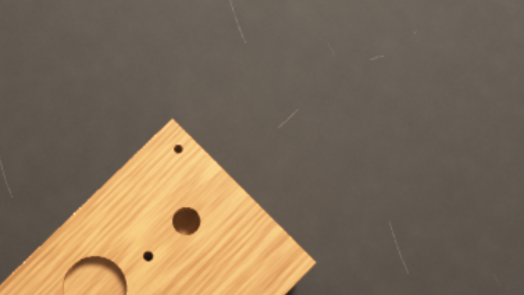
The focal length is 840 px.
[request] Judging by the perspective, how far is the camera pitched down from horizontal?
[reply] approximately 78°
